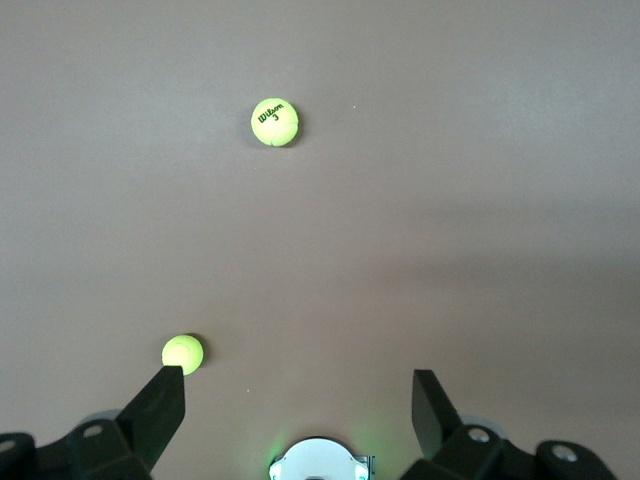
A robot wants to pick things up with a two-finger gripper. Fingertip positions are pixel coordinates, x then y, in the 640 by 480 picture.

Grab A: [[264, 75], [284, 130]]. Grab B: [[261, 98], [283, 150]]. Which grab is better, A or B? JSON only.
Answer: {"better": "B", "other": "finger_hits_object"}

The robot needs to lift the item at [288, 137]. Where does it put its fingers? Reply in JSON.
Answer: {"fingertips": [[262, 149], [289, 96]]}

